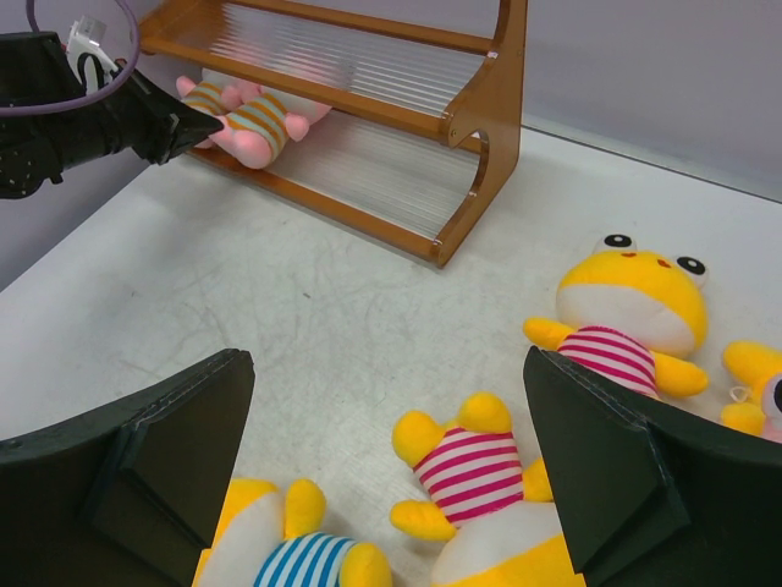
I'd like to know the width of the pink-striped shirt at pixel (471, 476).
3.0 in.
